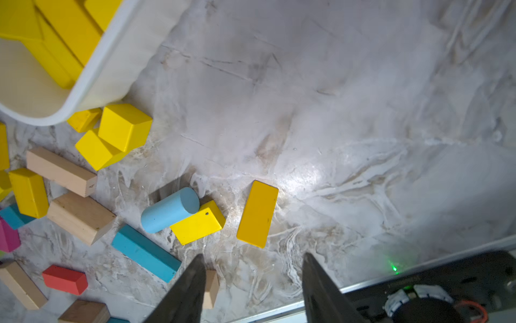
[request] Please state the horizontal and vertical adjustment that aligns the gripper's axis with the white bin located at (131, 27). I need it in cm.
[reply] left by 8 cm / up by 11 cm
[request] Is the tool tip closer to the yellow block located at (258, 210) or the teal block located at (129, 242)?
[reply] the yellow block
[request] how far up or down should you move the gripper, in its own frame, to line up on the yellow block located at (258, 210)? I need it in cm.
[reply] down by 4 cm
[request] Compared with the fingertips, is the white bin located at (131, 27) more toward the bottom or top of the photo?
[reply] top
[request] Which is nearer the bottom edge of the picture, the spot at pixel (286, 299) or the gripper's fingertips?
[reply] the spot at pixel (286, 299)
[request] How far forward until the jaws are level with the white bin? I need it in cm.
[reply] approx. 8 cm
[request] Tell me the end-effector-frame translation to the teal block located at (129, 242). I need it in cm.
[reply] left by 16 cm / down by 10 cm / forward by 10 cm
